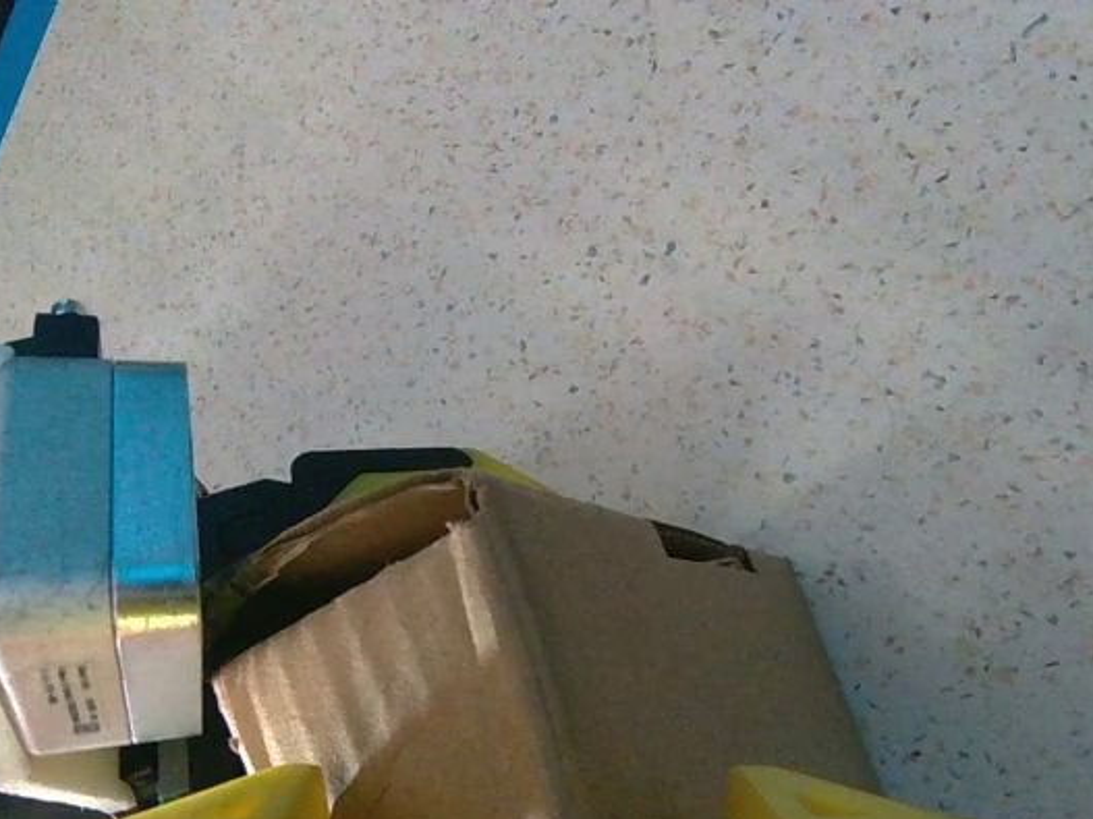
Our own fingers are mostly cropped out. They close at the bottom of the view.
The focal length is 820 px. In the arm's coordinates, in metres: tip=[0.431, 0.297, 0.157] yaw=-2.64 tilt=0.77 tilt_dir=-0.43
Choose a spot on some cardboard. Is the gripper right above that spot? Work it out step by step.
Cardboard: pixel (523, 679)
Where the gripper would land: (527, 807)
Offset right in the image ≈ 0.006 m
Offset up in the image ≈ 0.016 m
Image right, in the arm's axes = (cos(yaw), sin(yaw)) = (cos(-2.64), sin(-2.64)) = (-0.877, -0.481)
Image up, in the arm's axes = (-sin(yaw), cos(yaw)) = (0.481, -0.877)
Move = offset right × image right + offset up × image up = 0.006 × (-0.877, -0.481) + 0.016 × (0.481, -0.877) = (0.002, -0.017) m
New position = tip + move = (0.431, 0.297) + (0.002, -0.017) = (0.433, 0.280) m
Distance to move = √(0.002² + (-0.017)²) = 0.017 m
Lined up (within 0.02 m)? 0.017 < 0.02, so yes
